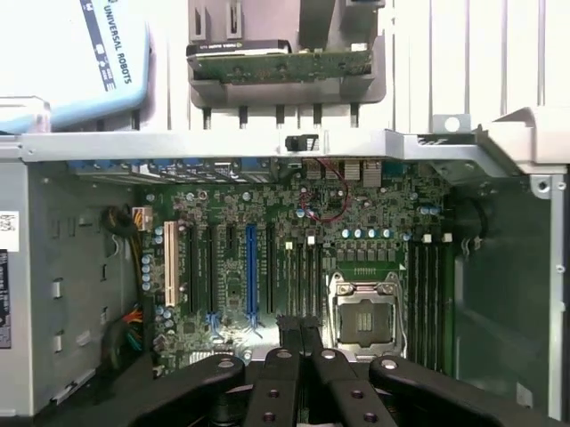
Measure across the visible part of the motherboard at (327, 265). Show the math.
Actual size ≈ 31.8 cm
Edges: (142, 268), (452, 263)
Size in pixels = √((452 − 142)² + (268 − 263)²) = 310 px
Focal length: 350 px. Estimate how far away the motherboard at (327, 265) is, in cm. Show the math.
Depth = focal length × actual size ÷ size in pixels = 350 × 31.8 ÷ 310 = 35.9 cm
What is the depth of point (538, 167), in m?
0.210
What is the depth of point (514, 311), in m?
0.255
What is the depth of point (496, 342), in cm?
28.2
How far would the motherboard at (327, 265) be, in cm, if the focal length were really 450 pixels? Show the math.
Depth = focal length × actual size ÷ size in pixels = 450 × 31.8 ÷ 310 = 46.2 cm
